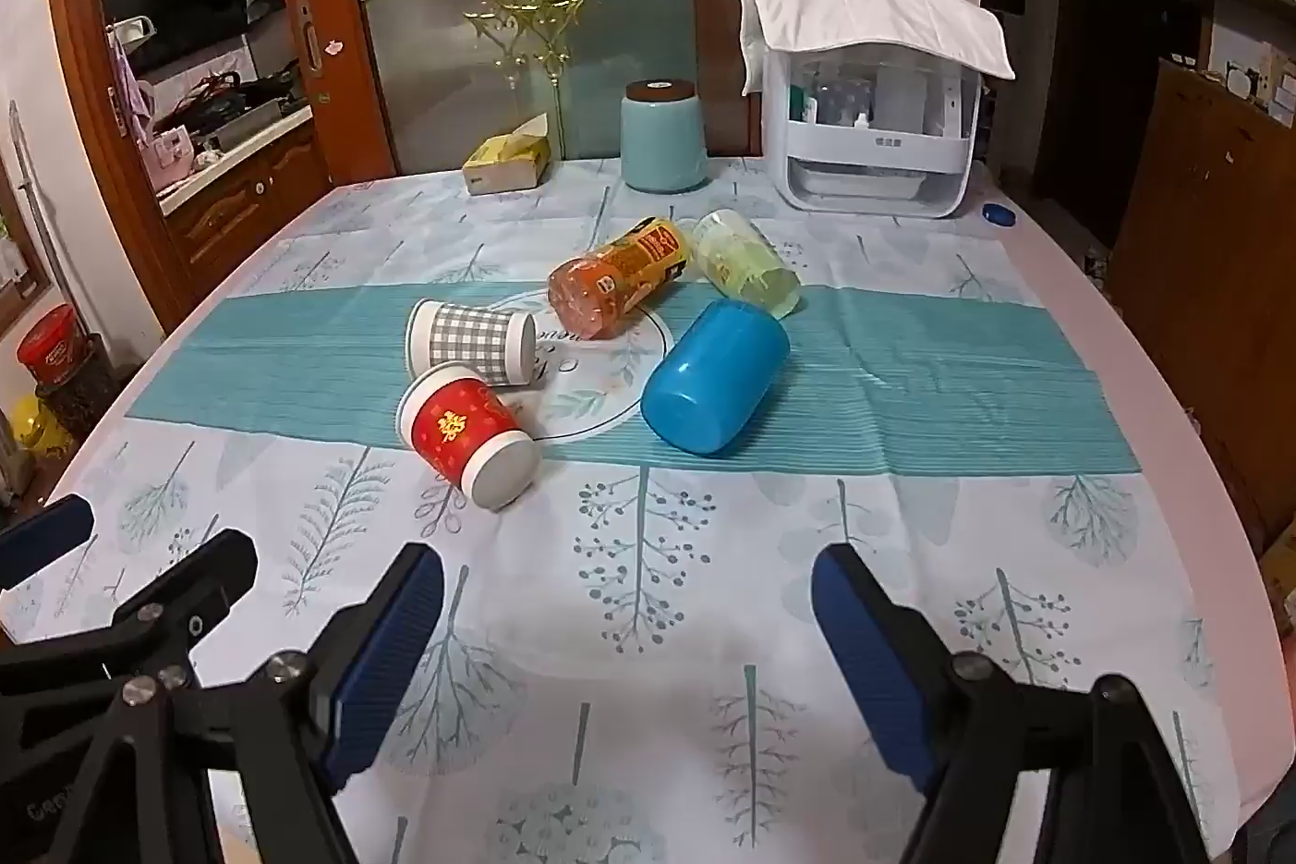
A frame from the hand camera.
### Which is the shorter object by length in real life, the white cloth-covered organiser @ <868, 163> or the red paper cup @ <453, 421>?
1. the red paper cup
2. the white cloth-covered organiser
1

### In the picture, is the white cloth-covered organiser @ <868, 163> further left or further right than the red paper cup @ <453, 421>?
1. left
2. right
2

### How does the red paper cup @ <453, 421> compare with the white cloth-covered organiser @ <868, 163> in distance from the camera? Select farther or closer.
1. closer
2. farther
1

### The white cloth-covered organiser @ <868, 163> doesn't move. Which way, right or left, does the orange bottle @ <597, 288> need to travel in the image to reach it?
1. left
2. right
2

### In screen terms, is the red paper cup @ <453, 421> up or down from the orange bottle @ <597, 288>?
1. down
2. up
1

